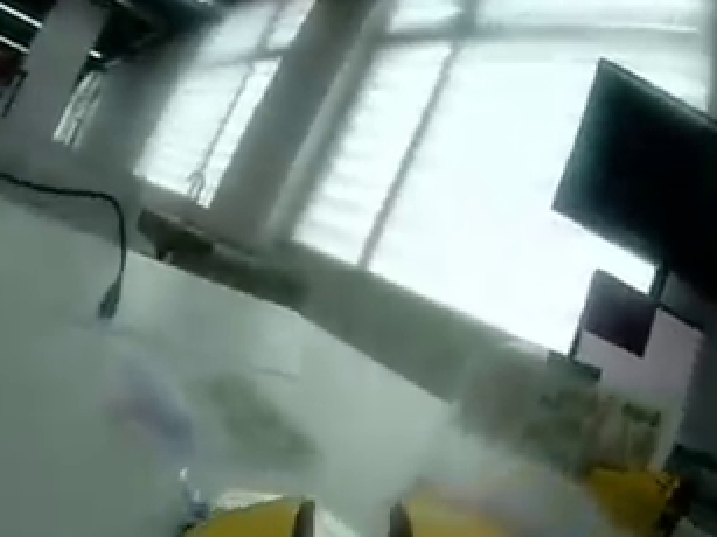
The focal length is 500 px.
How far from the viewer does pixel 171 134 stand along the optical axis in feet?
12.474

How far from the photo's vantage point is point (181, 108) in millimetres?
3858

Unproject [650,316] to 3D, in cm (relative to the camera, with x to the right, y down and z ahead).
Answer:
(62.6, 9.5, 92.2)

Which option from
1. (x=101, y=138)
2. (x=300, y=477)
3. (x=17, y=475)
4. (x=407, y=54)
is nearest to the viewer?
(x=17, y=475)

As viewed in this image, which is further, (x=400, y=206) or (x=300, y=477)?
(x=400, y=206)

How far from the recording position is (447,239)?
1.795 metres

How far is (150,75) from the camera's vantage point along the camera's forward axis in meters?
4.563

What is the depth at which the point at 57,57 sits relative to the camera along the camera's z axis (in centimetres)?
407.4

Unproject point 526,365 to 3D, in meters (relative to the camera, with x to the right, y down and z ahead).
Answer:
(0.109, 0.062, 0.303)

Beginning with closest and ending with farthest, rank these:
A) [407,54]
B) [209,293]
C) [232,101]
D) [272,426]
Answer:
[272,426] → [209,293] → [407,54] → [232,101]

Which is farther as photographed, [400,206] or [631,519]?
[400,206]

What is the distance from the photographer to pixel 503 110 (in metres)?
1.772

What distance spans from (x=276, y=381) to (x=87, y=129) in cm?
545.2

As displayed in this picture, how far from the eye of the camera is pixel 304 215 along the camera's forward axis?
93.75 inches

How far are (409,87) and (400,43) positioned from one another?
0.318m

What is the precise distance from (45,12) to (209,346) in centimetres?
531.1

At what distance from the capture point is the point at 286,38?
2.942 meters

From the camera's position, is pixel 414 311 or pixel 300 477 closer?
pixel 300 477

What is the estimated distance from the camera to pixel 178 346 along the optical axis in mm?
545

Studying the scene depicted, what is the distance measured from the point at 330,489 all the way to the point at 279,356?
41.1cm

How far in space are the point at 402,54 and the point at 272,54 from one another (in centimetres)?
118.5

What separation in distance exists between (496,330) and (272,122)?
70.69 inches

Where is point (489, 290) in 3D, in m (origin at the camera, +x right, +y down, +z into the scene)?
(0.439, 0.071, 1.618)
